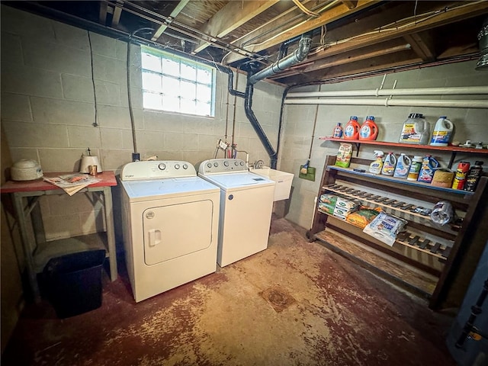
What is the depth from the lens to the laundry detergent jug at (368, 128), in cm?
222.7
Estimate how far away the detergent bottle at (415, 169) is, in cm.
186.7
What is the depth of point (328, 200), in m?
2.55
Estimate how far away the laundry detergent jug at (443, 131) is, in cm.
172.4
